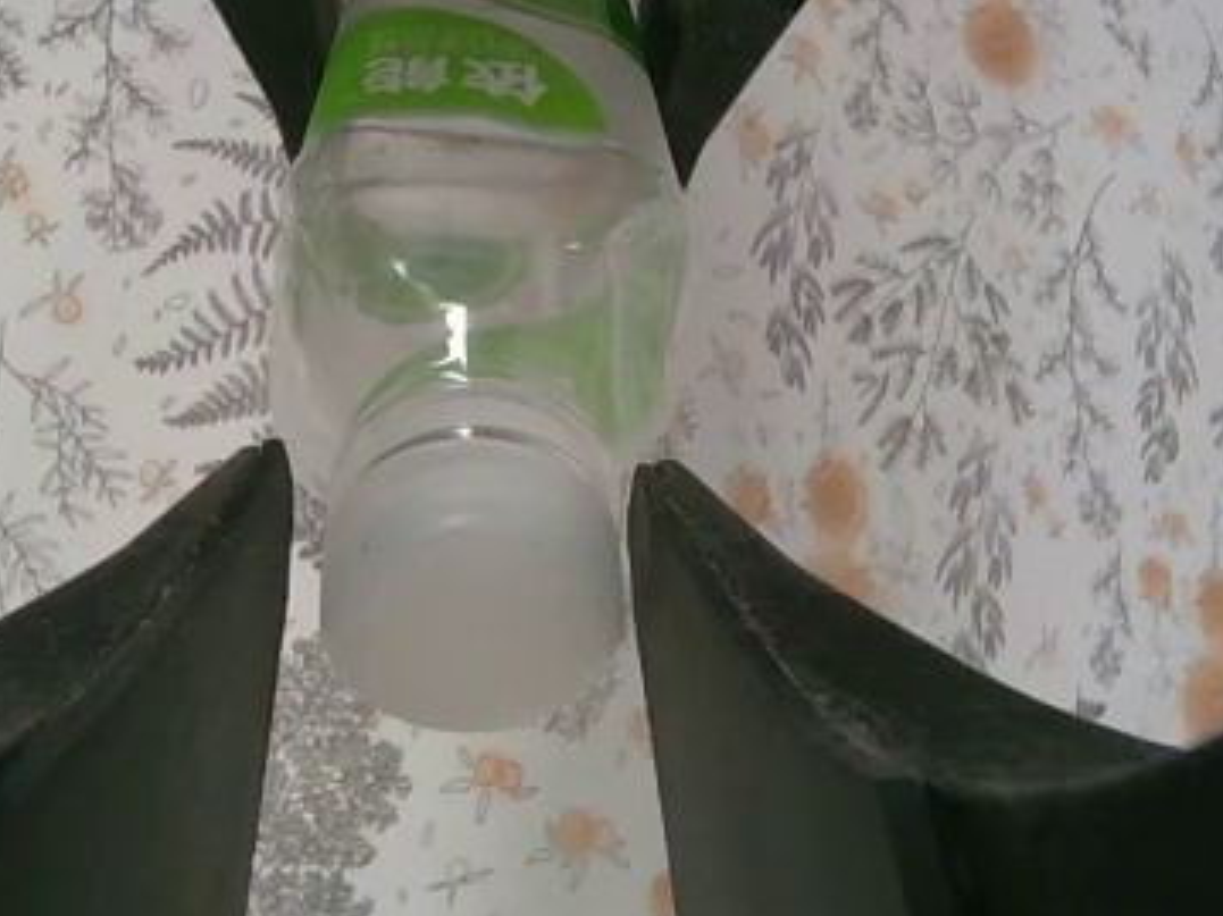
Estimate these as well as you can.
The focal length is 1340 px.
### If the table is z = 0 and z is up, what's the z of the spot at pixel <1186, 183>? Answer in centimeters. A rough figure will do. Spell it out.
zero centimetres

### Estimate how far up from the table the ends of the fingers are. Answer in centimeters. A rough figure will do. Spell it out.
twenty-eight centimetres

